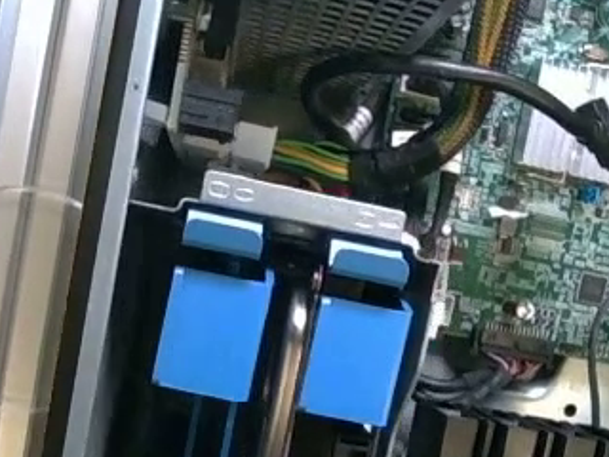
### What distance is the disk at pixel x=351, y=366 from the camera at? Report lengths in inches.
6.5 inches

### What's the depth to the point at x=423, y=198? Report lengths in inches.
10.3 inches

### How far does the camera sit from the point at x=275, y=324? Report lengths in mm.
173 millimetres

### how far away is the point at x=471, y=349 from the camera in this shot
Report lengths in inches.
12.2 inches

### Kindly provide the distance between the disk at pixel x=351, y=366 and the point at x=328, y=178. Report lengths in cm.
8.6 centimetres

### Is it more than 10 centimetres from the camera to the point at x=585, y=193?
Yes

